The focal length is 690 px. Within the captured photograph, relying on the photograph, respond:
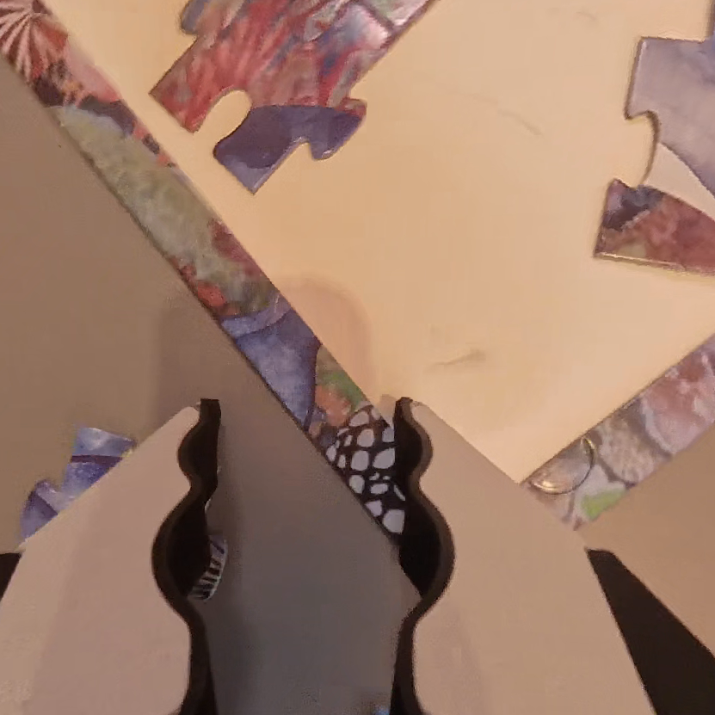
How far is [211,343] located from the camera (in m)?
0.16

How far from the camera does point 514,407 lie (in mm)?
156

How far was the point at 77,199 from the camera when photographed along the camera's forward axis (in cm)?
16.6

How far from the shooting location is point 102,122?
169mm

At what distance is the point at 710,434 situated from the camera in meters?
0.15

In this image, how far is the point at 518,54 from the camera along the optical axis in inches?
6.69

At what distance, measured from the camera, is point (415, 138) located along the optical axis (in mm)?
167
